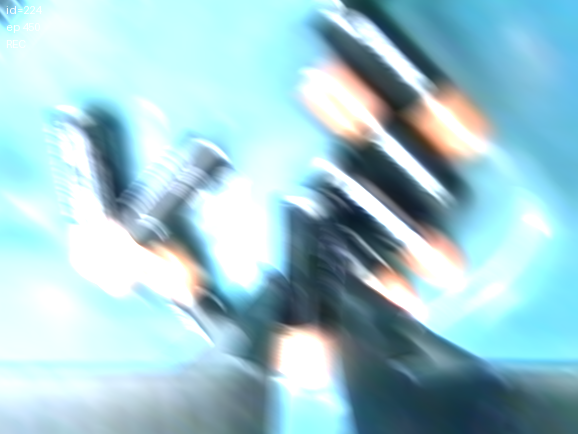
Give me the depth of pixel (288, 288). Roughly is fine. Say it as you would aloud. nine centimetres
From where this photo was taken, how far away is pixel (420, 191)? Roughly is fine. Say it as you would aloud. ten centimetres
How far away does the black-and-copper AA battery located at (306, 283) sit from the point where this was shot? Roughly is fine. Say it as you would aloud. nine centimetres
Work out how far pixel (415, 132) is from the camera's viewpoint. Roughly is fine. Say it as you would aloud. ten centimetres
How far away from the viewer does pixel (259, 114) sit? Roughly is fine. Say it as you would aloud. eleven centimetres
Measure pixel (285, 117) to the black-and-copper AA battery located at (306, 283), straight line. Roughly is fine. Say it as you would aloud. five centimetres
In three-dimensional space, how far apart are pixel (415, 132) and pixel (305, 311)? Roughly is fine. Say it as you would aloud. five centimetres
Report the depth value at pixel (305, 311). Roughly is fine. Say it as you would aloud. nine centimetres
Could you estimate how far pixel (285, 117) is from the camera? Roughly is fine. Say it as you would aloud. eleven centimetres
